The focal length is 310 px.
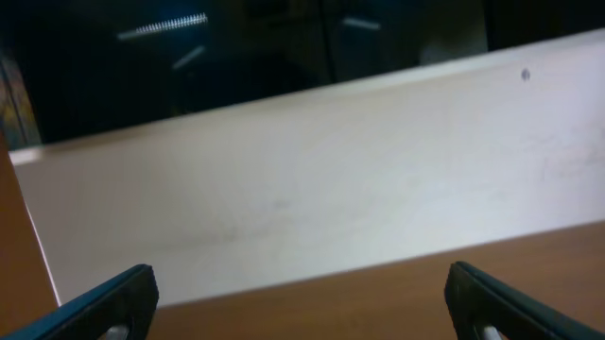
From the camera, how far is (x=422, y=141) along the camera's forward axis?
24.74 inches

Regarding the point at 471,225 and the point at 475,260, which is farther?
the point at 471,225

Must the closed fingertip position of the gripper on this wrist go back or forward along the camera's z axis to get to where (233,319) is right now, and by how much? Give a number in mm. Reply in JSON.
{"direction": "forward", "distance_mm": 462}

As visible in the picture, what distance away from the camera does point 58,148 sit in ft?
2.08

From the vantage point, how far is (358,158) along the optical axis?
2.071ft

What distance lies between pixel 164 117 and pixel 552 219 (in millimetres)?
867

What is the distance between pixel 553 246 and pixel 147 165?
817mm

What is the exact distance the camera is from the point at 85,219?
25.23 inches

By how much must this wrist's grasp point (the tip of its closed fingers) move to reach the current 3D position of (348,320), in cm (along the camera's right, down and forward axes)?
(7.3, 20.7, 39.5)

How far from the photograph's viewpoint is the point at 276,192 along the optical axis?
25.09 inches

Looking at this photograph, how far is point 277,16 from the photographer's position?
2.097 feet

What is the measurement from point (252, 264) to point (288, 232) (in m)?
0.10

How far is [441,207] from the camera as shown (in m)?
0.65

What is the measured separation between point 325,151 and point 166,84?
0.37 m

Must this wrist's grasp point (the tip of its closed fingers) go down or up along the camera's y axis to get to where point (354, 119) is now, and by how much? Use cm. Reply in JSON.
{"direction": "up", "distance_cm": 13.8}

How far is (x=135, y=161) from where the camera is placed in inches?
24.80

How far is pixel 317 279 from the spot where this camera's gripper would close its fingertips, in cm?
58.1

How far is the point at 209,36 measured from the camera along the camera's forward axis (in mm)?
648

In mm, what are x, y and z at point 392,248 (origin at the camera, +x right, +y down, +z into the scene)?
(191, 167, 654)

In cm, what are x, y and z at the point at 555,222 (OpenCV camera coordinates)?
(54.2, 11.1, 65.2)

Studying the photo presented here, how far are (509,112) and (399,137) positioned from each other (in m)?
0.23

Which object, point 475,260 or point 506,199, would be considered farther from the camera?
point 506,199

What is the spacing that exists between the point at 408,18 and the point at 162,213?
65.8 centimetres

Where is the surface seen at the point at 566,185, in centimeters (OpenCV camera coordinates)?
(55.7, 3.1, 64.2)

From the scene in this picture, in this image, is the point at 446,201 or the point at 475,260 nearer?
the point at 475,260
